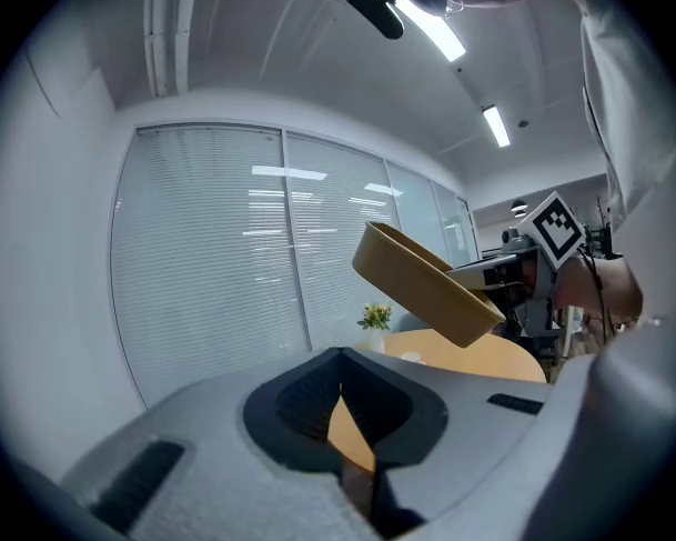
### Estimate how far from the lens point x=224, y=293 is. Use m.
About 0.80m.

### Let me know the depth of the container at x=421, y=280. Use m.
Depth: 0.12m.

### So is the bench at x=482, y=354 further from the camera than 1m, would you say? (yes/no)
No.

